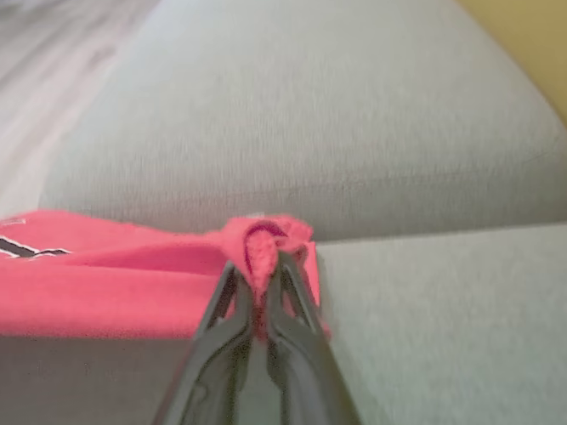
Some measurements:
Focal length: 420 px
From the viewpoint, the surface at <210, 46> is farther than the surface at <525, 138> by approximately 182 mm.
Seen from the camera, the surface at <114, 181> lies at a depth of 409 mm.
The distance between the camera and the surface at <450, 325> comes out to 217 mm.
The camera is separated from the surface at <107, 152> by 436 mm.
